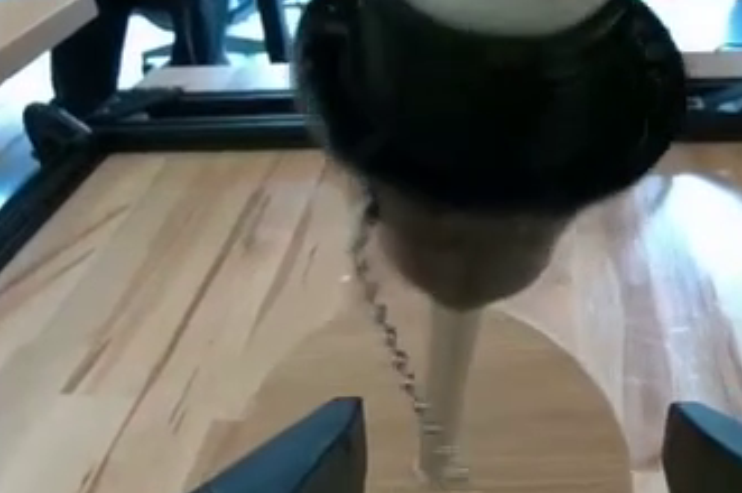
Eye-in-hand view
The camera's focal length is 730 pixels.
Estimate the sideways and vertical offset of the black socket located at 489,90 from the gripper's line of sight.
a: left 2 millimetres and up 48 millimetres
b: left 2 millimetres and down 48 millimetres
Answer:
a
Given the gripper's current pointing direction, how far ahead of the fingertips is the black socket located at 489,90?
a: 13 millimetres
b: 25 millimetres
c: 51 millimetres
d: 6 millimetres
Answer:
b
